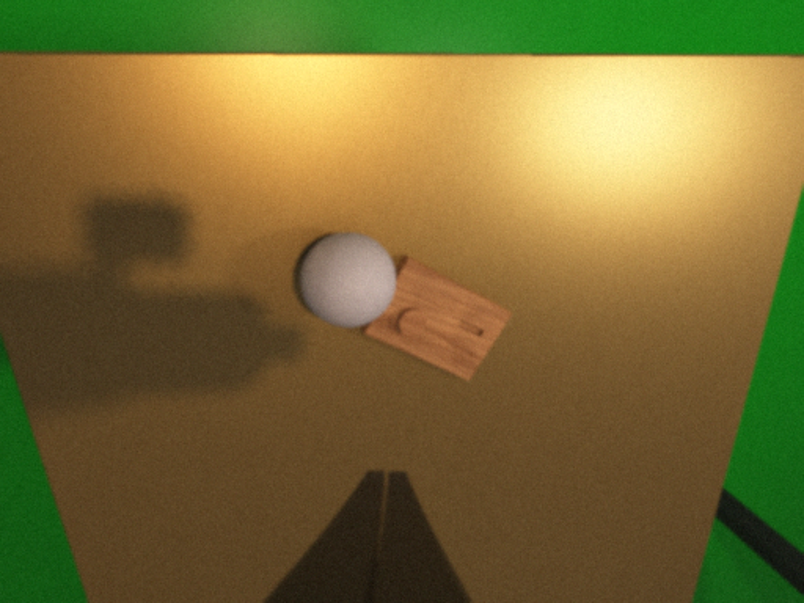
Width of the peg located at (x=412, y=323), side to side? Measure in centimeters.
2
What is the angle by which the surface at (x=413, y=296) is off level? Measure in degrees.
0
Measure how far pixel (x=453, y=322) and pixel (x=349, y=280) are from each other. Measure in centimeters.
12
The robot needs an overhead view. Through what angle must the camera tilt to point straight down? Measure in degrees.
26
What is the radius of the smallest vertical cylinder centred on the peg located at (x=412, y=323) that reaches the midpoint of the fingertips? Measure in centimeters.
10
